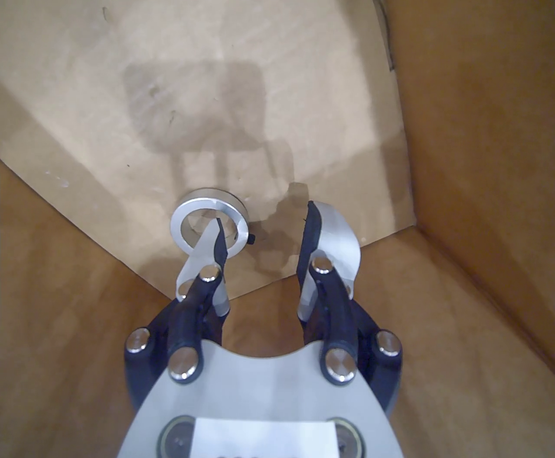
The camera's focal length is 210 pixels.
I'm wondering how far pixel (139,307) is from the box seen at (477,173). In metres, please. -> They're about 0.224 metres apart.
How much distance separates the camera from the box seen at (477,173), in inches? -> That's 3.3 inches.
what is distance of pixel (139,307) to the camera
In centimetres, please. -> I'd say 15.7 centimetres.
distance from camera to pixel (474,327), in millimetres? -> It's 99 millimetres away.
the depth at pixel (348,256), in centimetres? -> 9.2 centimetres, roughly.
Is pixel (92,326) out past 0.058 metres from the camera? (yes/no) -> yes
